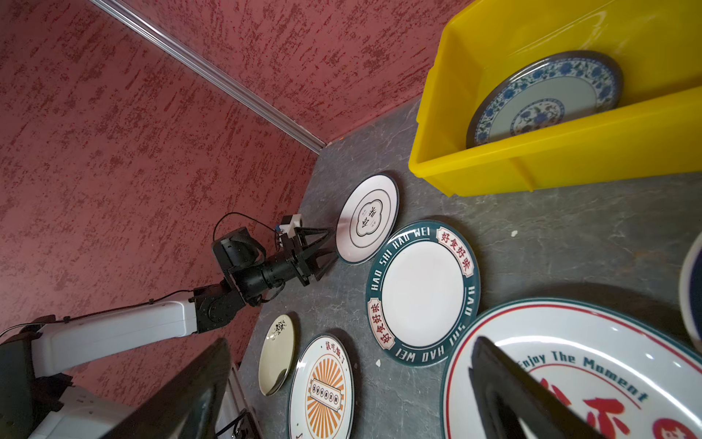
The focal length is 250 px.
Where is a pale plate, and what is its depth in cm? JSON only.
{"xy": [422, 287], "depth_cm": 33.9}
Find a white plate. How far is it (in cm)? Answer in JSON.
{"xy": [369, 212], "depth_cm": 50.6}
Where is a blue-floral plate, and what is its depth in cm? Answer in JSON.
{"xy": [566, 87], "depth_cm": 28.1}
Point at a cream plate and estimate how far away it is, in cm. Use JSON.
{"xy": [279, 343], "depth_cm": 58.8}
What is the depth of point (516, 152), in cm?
21.5
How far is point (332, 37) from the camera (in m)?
0.51
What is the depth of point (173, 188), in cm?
68.8
